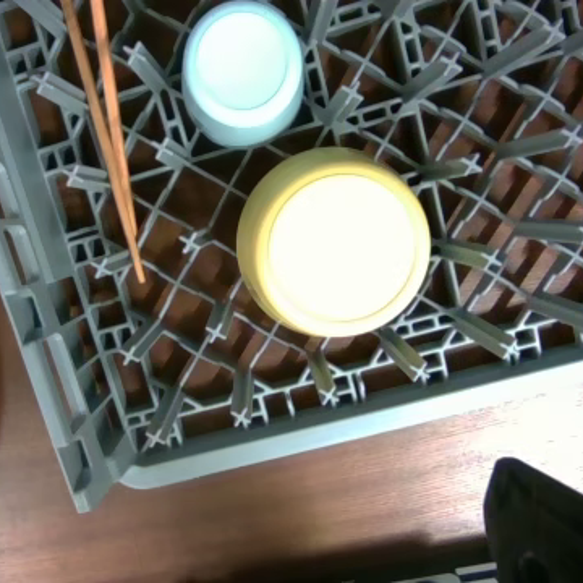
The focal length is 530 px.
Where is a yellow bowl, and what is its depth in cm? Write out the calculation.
Pixel: (332, 225)
Opposite edges: (252, 191), (411, 297)
Apparent span = sqrt((411 - 252)**2 + (297 - 191)**2) = 191 px
Real span ~ 10.7 cm
Depth = focal length * real span / apparent span = 530 * 10.7 / 191 = 29.7 cm
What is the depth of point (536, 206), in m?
0.362
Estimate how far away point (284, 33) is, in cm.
24.7
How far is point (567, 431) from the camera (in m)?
0.396
